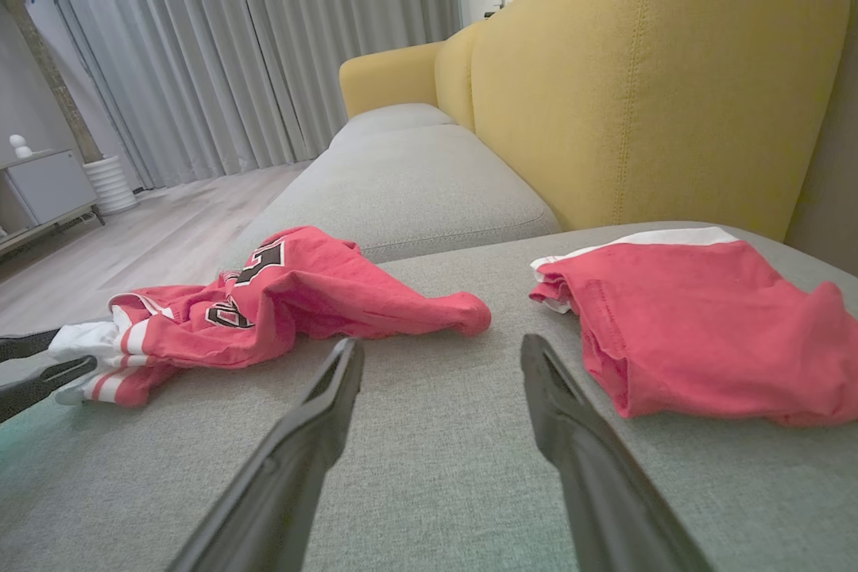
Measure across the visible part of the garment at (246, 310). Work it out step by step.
Actual span ≈ 22.7 cm
Opposite edges: (50, 351), (395, 279)
Span in pixels = √((395 − 50)² + (351 − 279)²) = 352 px
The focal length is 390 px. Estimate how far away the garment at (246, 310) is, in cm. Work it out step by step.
Depth = focal length × actual span / span in pixels = 390 × 22.7 / 352 = 25.2 cm
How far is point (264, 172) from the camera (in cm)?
313.3
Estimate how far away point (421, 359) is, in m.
0.25
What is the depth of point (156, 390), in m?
0.26
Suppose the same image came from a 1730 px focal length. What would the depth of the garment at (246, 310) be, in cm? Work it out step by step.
Depth = focal length × actual span / span in pixels = 1730 × 22.7 / 352 = 111.6 cm
